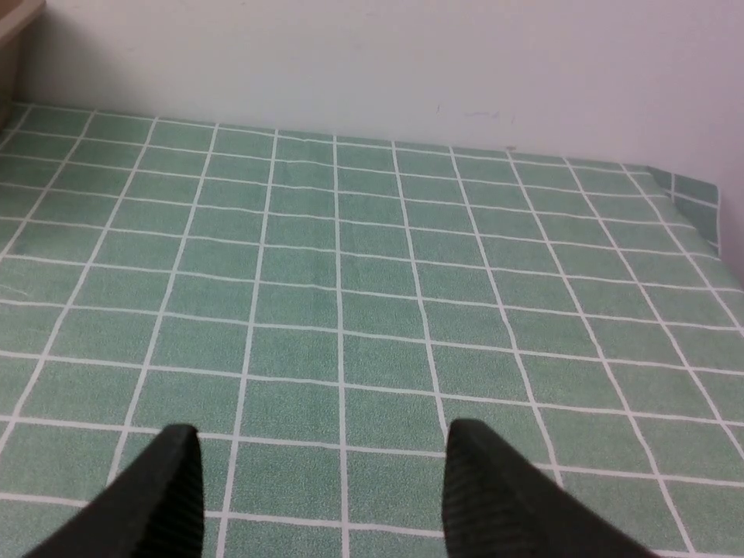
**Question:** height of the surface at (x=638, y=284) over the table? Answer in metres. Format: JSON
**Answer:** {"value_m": 0.000}

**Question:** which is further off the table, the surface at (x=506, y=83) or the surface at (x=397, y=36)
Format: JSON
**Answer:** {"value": "surface at (x=397, y=36)"}

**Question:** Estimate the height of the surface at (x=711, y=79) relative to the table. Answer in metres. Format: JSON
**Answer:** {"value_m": 0.078}

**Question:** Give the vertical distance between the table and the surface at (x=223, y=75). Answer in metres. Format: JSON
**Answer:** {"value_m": 0.039}

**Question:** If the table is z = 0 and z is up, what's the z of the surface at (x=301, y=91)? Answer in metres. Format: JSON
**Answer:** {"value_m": 0.033}

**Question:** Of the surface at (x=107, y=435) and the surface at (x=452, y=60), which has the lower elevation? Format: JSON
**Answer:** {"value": "surface at (x=107, y=435)"}

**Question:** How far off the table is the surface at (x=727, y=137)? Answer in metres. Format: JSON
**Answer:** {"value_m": 0.033}

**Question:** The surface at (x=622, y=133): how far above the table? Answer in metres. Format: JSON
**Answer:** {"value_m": 0.026}

